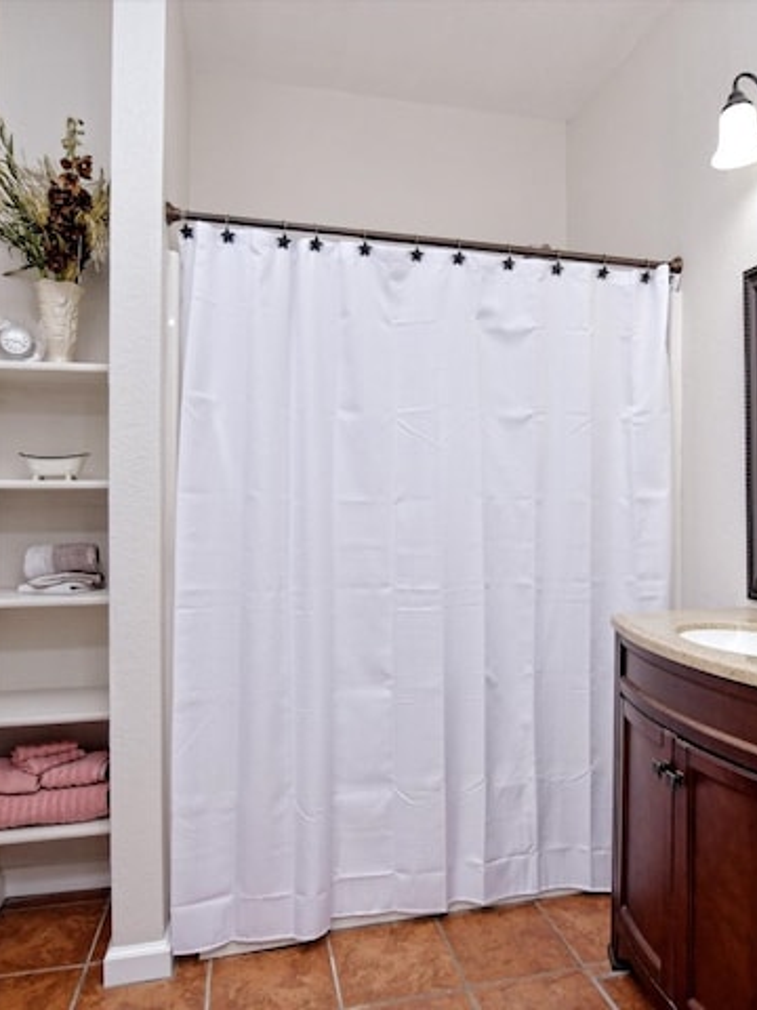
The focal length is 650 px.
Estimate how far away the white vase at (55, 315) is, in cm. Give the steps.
Edge pixels: (59, 280), (50, 361)
Actual span ≈ 24.2 cm
Span in pixels = √((59 - 50)² + (361 - 280)²) = 81 px
Distance = focal length × actual span / span in pixels = 650 × 24.2 / 81 = 194.2 cm
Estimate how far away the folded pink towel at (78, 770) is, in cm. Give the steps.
Edge pixels: (39, 779), (108, 765)
Actual span ≈ 21.1 cm
Span in pixels = √((108 - 39)² + (779 - 765)²) = 70 px
Distance = focal length × actual span / span in pixels = 650 × 21.1 / 70 = 195.9 cm
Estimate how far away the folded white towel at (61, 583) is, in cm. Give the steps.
Edge pixels: (18, 585), (104, 585)
Actual span ≈ 26.2 cm
Span in pixels = 104 - 18 = 86 px
Distance = focal length × actual span / span in pixels = 650 × 26.2 / 86 = 198.0 cm
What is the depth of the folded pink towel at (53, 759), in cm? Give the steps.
Edge pixels: (10, 760), (86, 754)
Actual span ≈ 22.8 cm
Span in pixels = √((86 - 10)² + (760 - 754)²) = 76 px
Distance = focal length × actual span / span in pixels = 650 × 22.8 / 76 = 195.0 cm
